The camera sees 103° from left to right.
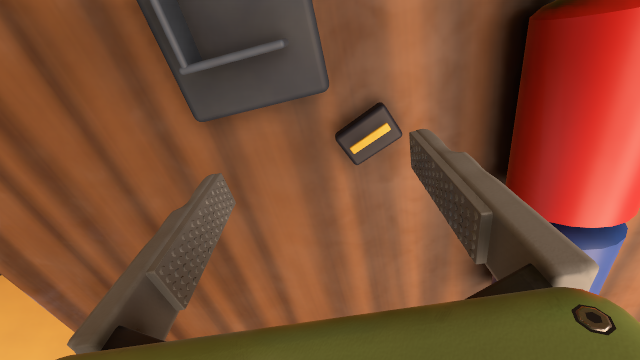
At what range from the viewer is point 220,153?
0.643 feet

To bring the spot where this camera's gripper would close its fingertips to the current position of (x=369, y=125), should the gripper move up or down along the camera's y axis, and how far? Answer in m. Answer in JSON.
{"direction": "up", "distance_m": 0.031}

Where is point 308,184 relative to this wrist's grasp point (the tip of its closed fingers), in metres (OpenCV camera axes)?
(-0.007, 0.009, 0.064)

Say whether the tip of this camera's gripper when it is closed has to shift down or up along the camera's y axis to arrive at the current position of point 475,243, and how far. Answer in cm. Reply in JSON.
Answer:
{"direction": "down", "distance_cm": 2.6}

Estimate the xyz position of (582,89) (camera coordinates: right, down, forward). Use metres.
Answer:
(0.123, -0.042, 0.121)

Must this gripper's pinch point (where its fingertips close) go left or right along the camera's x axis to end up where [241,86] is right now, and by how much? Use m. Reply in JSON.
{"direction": "left", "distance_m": 0.045}

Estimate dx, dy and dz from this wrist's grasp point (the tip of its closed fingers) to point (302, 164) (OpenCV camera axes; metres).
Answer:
(-0.011, -0.007, 0.055)

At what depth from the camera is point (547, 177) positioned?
0.150 meters

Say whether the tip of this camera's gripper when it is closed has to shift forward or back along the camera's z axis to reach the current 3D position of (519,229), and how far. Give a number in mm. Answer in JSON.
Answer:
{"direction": "back", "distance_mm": 80}

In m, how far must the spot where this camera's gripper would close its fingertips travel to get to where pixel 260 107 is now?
0.056

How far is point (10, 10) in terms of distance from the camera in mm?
150

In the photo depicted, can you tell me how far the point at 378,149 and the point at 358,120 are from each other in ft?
0.083

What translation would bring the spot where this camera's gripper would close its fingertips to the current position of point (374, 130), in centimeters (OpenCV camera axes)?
(3.9, -2.8, 2.7)

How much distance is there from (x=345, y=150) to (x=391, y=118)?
3.7 cm

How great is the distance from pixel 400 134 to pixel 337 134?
0.043m

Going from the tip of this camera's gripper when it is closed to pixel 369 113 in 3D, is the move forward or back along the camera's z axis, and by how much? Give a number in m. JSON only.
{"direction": "forward", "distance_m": 0.024}

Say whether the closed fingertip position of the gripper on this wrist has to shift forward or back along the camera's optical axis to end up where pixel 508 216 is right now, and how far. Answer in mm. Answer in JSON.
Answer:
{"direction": "back", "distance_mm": 75}

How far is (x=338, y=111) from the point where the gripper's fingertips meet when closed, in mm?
56

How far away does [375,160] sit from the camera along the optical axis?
199 millimetres

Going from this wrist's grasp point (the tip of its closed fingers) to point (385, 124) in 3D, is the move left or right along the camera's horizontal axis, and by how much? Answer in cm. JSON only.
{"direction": "right", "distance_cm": 4.5}
